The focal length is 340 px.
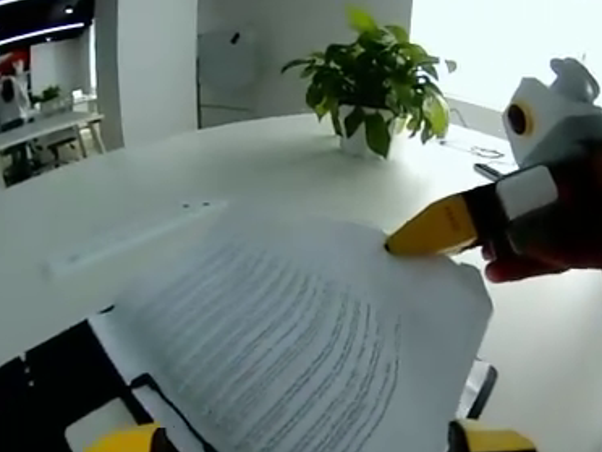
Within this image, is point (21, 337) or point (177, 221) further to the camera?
point (177, 221)

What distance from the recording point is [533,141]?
0.19m

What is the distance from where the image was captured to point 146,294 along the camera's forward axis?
295 millimetres

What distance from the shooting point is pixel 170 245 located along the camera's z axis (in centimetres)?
41.0

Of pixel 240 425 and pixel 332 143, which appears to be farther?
pixel 332 143

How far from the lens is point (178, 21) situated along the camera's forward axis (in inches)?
92.50

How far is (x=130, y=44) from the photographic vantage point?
2.13 m

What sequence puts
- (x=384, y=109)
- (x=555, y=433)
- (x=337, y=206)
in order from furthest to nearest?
(x=384, y=109) → (x=337, y=206) → (x=555, y=433)

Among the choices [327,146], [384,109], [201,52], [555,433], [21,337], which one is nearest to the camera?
[555,433]

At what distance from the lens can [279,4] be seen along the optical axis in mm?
2595

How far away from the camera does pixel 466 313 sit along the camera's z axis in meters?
0.16

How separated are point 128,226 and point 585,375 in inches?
23.67

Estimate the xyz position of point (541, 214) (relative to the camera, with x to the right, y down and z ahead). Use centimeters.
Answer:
(12.4, -1.0, 14.6)

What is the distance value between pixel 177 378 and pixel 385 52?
75.8 centimetres

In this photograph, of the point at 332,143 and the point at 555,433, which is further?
the point at 332,143

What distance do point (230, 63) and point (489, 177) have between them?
2907mm

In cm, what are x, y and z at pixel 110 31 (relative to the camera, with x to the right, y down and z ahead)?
(-147.0, -158.2, 205.9)

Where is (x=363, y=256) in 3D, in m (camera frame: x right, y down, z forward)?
(0.036, 0.017, 0.193)

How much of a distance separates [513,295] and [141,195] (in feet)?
1.95

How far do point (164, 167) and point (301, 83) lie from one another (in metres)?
2.33

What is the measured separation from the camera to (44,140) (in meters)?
3.02

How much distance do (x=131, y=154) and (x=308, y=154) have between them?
0.47m

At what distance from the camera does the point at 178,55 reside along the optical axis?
2494mm
